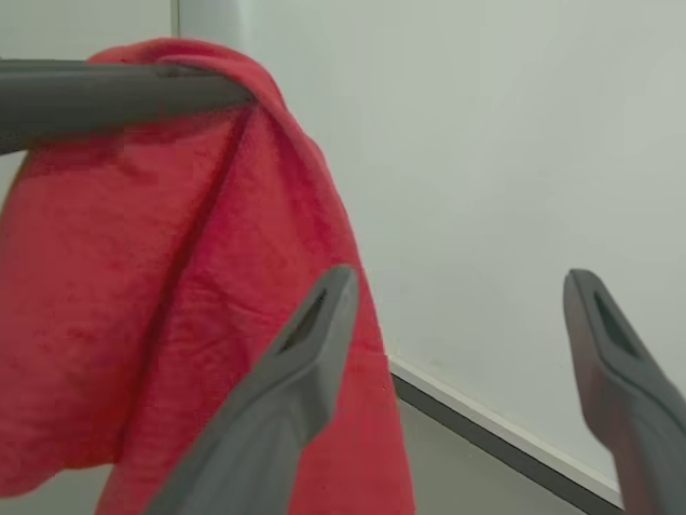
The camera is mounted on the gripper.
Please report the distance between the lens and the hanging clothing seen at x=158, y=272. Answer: 159 mm.
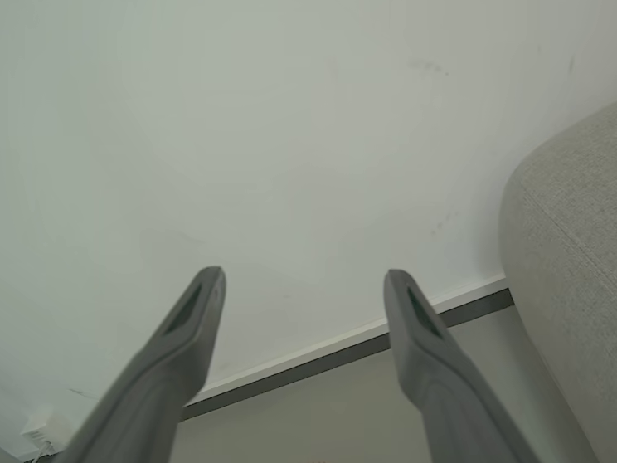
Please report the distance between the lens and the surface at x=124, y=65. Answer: 526 mm.
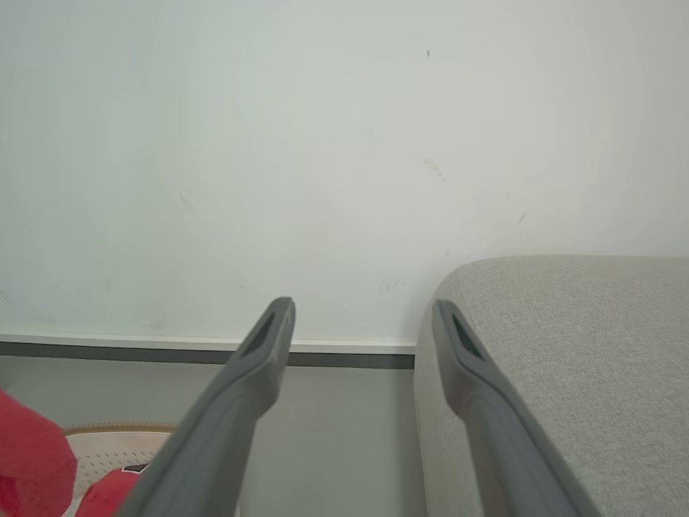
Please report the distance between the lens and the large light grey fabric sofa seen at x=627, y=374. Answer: 252 mm.
